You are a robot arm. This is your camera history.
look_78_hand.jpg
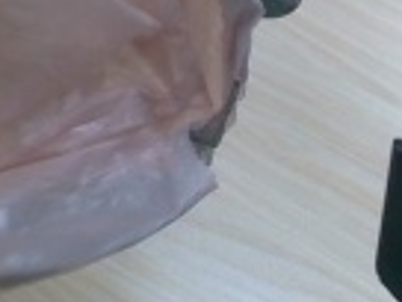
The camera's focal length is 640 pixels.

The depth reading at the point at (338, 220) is 35 cm.
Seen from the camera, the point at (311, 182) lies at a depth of 36 cm.
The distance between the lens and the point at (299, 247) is 34 cm.
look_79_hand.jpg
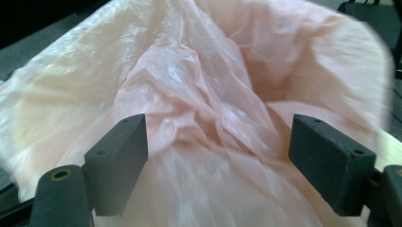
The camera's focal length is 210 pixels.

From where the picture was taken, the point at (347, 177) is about 7 cm away.
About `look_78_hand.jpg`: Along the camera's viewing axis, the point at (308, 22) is 41 cm out.
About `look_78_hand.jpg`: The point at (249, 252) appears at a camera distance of 33 cm.
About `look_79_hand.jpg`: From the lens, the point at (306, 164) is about 9 cm away.
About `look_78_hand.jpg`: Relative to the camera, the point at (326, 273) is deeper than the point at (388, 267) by 22 cm.
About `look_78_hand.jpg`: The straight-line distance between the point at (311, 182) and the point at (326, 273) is 5 cm.
